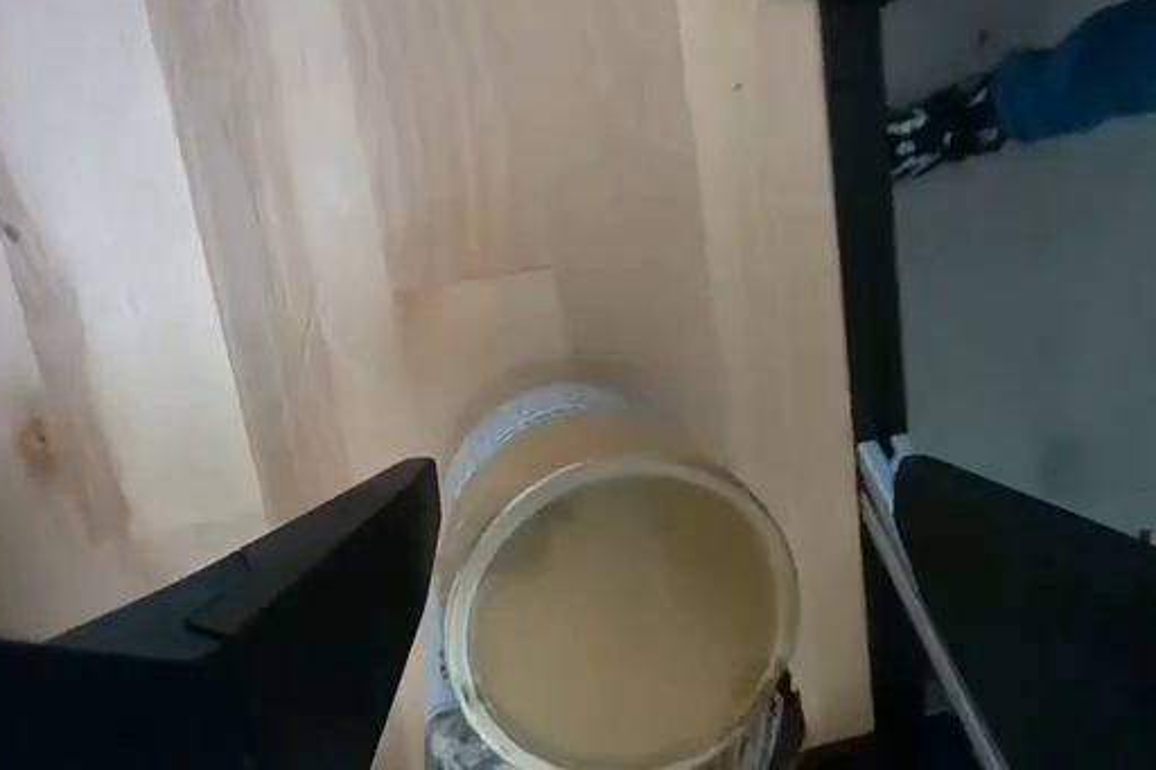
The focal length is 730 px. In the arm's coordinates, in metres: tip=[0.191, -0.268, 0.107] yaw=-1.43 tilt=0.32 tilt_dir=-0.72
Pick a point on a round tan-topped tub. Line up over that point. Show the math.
Round tan-topped tub: pixel (624, 583)
Spot straight below the gripper: (658, 496)
Offset right in the image ~ -0.005 m
Offset up in the image ~ -0.014 m
Image right, in the arm's axes = (cos(yaw), sin(yaw)) = (cos(-1.43), sin(-1.43)) = (0.140, -0.990)
Image up, in the arm's axes = (-sin(yaw), cos(yaw)) = (0.990, 0.140)
Move = offset right * image right + offset up * image up = -0.005 * (0.140, -0.990) + (-0.014) * (0.990, 0.140) = (-0.015, 0.003) m
Target = tip + move = (0.191, -0.268) + (-0.015, 0.003) = (0.176, -0.265) m
Distance to move = sqrt((-0.015)**2 + 0.003**2) = 0.015 m
Already lined up (within 0.02 m)? 0.015 < 0.02, so yes
